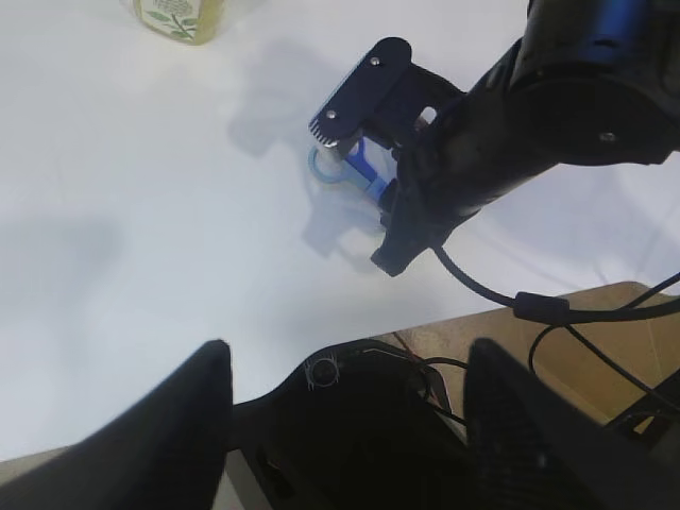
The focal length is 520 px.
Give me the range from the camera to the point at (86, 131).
37 centimeters
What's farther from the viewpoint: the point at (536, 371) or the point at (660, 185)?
the point at (536, 371)
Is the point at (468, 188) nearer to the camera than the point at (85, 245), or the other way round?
the point at (468, 188)
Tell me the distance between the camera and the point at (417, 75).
28 centimeters
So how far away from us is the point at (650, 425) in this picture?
49 centimeters
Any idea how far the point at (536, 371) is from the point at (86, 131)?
115 centimeters
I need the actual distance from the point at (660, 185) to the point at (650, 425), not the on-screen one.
23 centimeters
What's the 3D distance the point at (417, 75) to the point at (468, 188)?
7 centimeters
